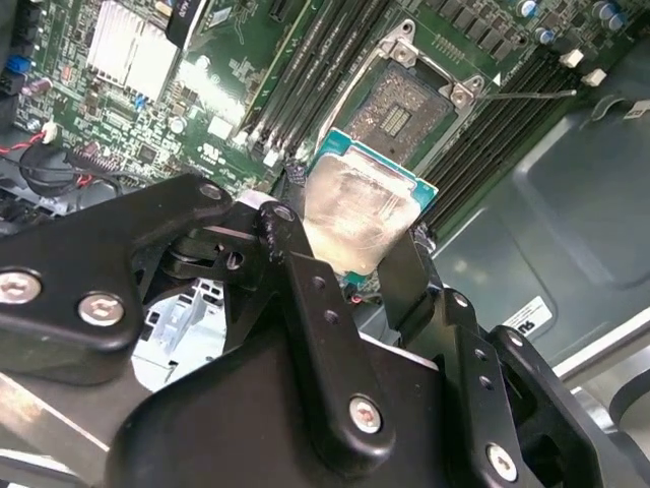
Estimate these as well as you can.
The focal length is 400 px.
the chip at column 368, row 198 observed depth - 0.142 meters
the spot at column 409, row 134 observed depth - 0.266 meters
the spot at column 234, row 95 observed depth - 0.258 meters
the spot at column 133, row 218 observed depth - 0.081 meters
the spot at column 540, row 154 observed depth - 0.272 meters
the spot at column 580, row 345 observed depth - 0.176 meters
